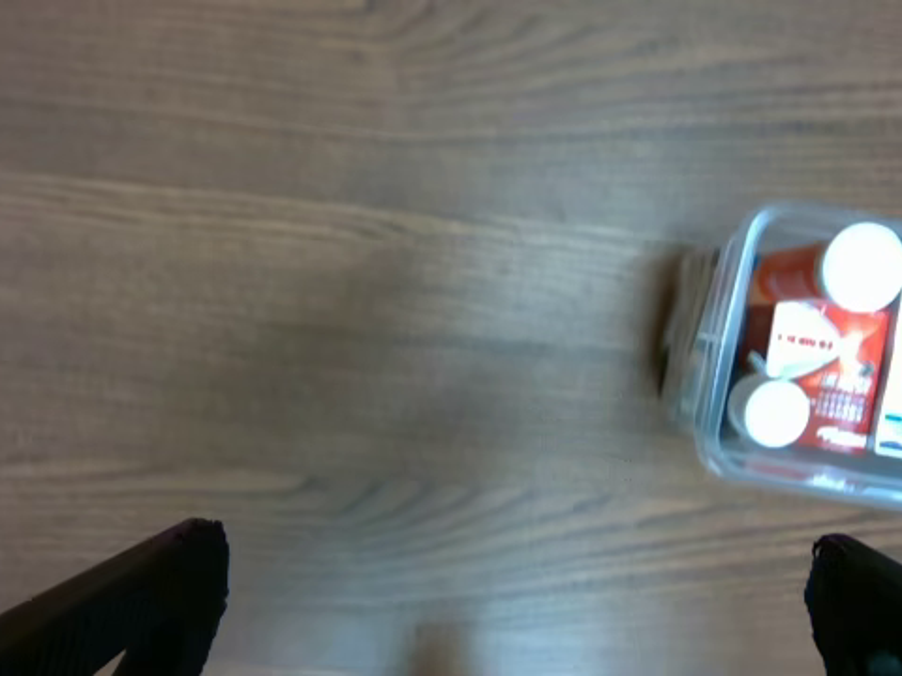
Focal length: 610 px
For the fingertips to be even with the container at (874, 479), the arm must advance 18.1cm.
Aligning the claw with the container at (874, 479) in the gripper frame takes 18.7cm to the right and 13.2cm down.
